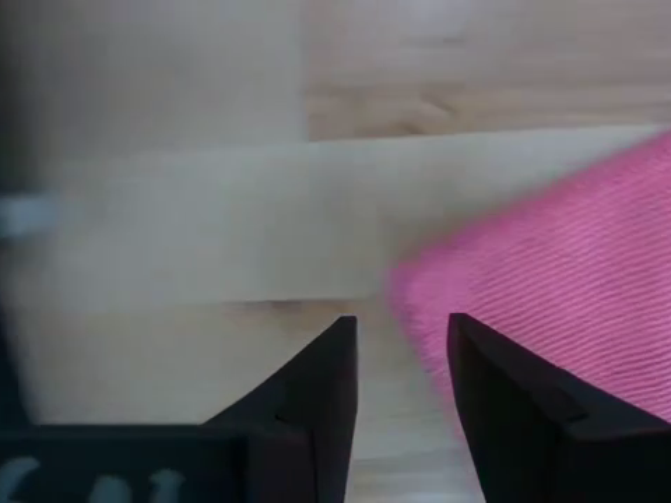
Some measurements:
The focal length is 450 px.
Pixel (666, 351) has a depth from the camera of 123 mm.
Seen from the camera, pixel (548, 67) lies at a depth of 110 mm.
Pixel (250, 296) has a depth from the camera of 136 mm.
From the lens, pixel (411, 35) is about 112 mm away.
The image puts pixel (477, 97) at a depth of 114 mm.
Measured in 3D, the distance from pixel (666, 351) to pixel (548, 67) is 86 mm.
